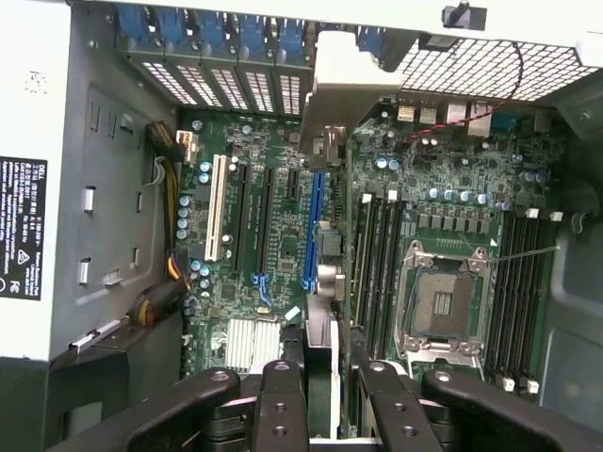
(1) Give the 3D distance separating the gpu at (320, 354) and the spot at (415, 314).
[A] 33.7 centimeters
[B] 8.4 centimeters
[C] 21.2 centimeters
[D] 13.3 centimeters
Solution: [C]
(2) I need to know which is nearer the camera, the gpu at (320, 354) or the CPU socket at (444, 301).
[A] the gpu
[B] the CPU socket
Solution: [A]
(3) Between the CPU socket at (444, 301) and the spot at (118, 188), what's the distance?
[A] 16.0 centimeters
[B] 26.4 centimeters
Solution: [B]
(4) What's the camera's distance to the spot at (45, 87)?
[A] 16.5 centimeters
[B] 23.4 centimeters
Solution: [A]
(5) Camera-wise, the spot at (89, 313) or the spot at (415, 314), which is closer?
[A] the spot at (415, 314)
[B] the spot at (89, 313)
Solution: [B]
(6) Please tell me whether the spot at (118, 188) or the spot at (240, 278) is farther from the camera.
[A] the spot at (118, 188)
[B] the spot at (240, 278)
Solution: [B]
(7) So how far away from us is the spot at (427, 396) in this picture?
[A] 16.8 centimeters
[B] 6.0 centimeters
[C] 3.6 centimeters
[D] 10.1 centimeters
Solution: [D]
